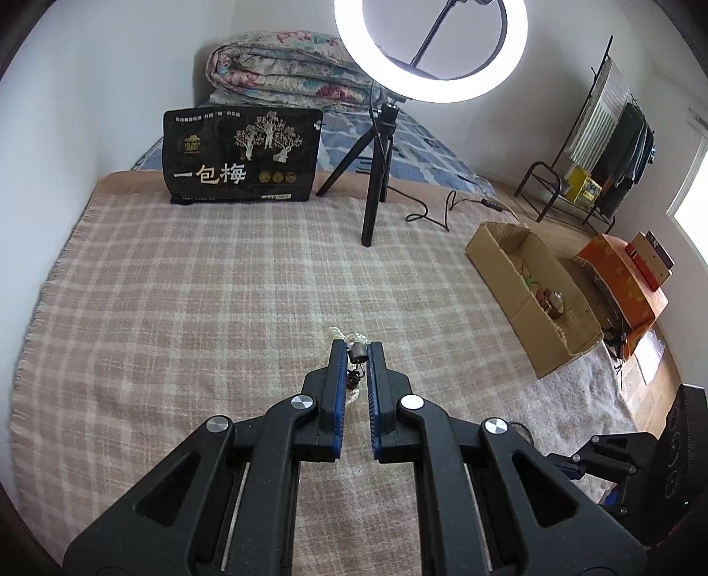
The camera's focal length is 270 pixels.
Euclidean distance the spot at pixel 190,377 to the spot at pixel 455,382 (centimeters) = 26.8
greater camera distance (the spot at pixel 309,48, the spot at pixel 155,356) = spot at pixel 309,48
distant one of the spot at pixel 190,377, the spot at pixel 520,332 = spot at pixel 520,332
greater camera distance (the spot at pixel 147,130, the spot at pixel 499,177) = spot at pixel 499,177
distance from camera to the spot at pixel 455,382 (centimeters) = 27.0
